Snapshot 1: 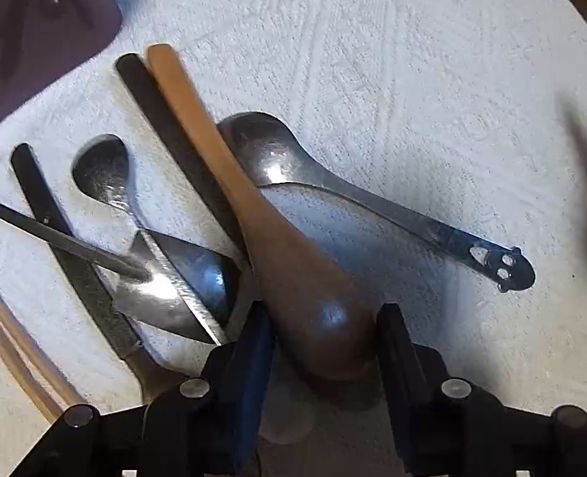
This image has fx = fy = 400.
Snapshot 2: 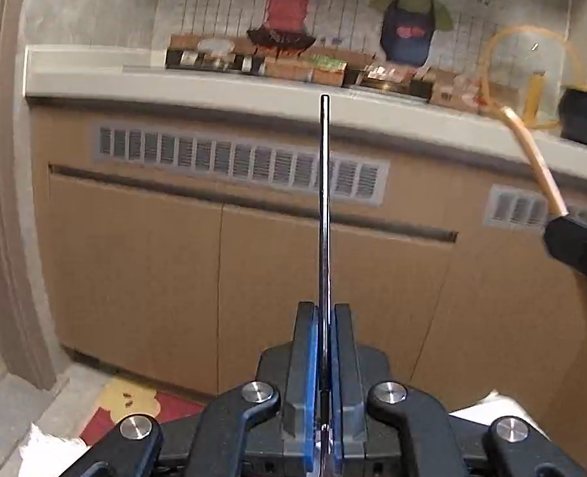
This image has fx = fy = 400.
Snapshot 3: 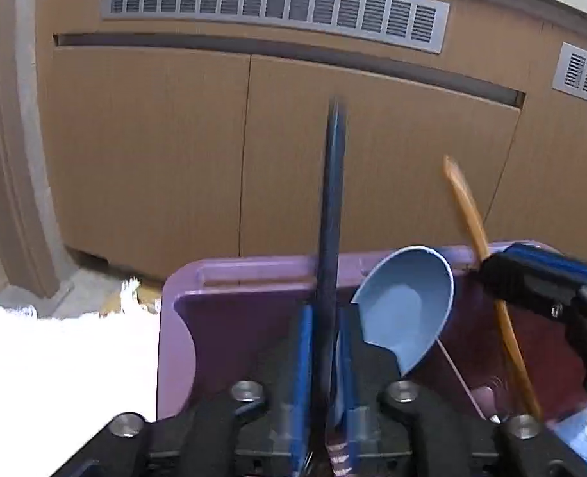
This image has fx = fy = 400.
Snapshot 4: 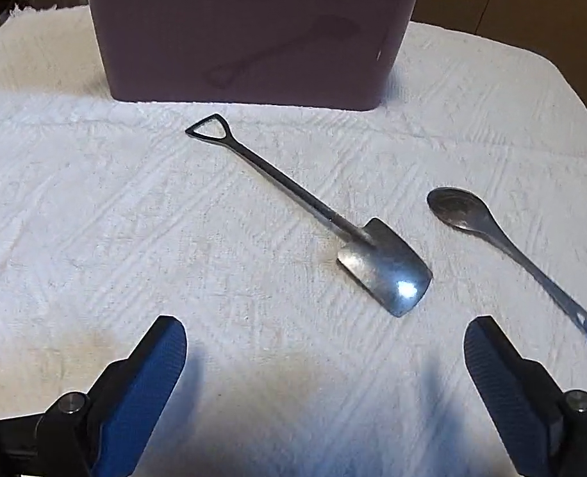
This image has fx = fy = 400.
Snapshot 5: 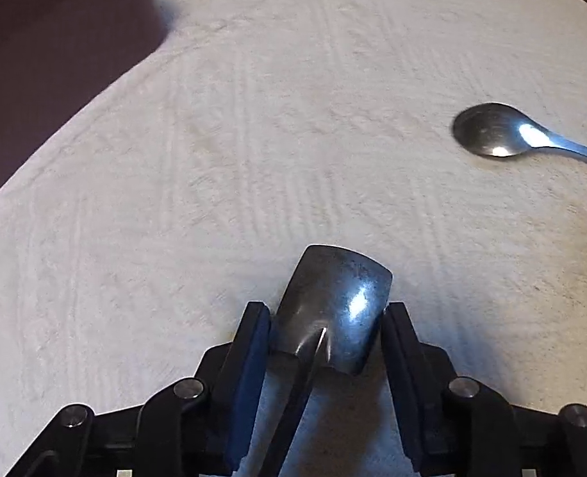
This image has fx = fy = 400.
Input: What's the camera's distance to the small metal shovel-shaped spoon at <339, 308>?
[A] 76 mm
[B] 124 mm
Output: [B] 124 mm
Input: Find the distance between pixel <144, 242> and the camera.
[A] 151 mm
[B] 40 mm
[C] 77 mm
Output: [A] 151 mm
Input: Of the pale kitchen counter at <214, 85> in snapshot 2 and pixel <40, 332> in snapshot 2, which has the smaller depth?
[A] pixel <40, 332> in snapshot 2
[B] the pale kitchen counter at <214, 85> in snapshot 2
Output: [B] the pale kitchen counter at <214, 85> in snapshot 2
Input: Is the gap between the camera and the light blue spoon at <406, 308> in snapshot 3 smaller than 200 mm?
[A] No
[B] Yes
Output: [B] Yes
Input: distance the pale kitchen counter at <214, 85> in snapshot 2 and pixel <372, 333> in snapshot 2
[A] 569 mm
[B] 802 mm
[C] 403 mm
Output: [A] 569 mm
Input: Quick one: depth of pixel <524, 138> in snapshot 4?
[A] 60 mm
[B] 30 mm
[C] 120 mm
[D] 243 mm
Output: [D] 243 mm
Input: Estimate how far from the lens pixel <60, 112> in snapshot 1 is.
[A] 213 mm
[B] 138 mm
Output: [B] 138 mm
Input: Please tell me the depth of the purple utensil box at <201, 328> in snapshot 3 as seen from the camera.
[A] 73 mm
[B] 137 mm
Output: [B] 137 mm
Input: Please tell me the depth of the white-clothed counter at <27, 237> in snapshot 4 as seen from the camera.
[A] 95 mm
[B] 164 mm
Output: [B] 164 mm
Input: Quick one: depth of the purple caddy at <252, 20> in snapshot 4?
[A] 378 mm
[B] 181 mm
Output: [B] 181 mm
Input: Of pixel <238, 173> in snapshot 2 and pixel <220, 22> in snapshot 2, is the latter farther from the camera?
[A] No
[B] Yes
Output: [B] Yes
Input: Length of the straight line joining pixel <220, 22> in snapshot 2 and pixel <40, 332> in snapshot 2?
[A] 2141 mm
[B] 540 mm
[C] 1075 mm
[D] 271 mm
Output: [C] 1075 mm
